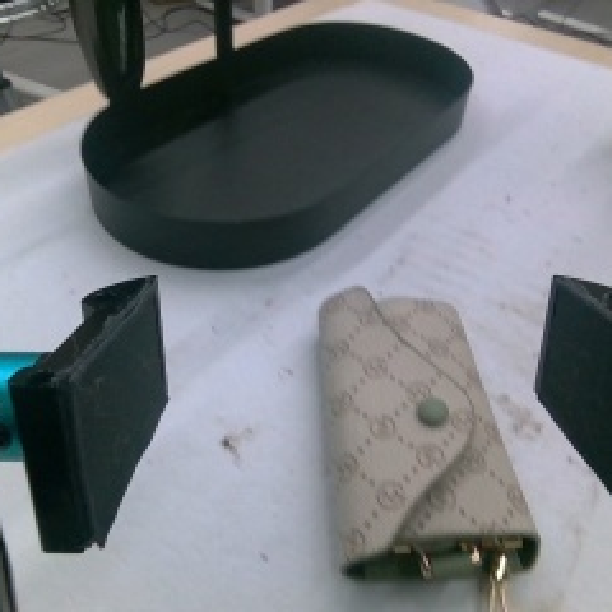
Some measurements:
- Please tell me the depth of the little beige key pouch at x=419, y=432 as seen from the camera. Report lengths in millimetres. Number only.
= 181
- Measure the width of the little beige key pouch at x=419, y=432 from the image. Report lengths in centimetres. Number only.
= 6.0
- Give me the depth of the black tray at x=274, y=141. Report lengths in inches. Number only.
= 14.2
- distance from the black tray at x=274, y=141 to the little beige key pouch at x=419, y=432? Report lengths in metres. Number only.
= 0.241
